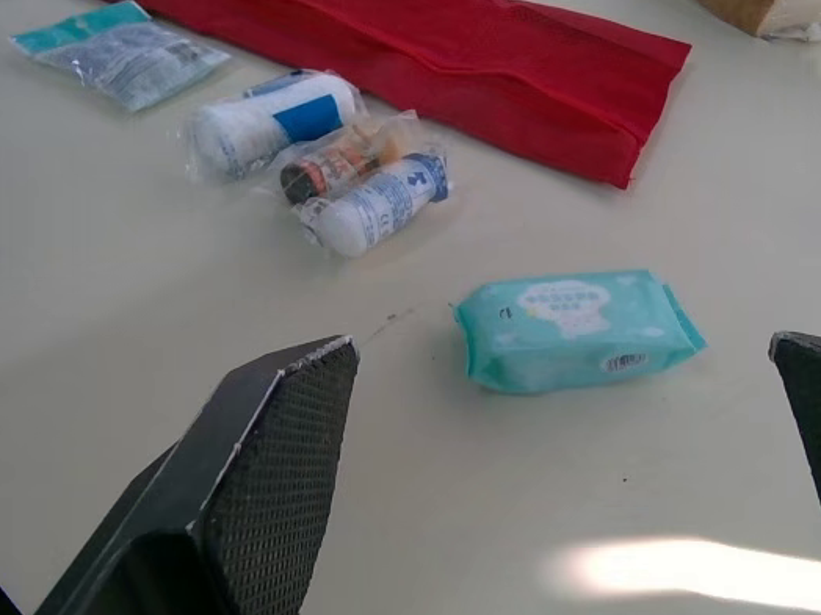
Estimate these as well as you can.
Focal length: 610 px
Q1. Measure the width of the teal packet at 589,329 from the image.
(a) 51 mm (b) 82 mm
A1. a

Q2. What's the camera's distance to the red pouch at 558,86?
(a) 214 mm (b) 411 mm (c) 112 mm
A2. b

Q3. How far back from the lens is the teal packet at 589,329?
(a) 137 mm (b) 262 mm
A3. b

